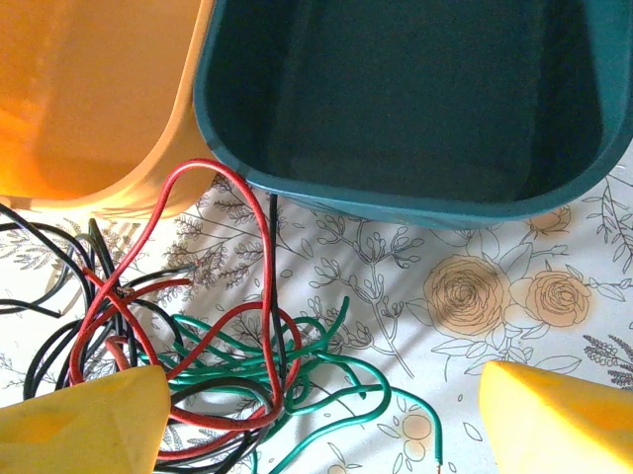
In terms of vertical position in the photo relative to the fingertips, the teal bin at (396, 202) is further up.
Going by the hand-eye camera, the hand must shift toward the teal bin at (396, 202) up.
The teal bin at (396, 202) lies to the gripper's right.
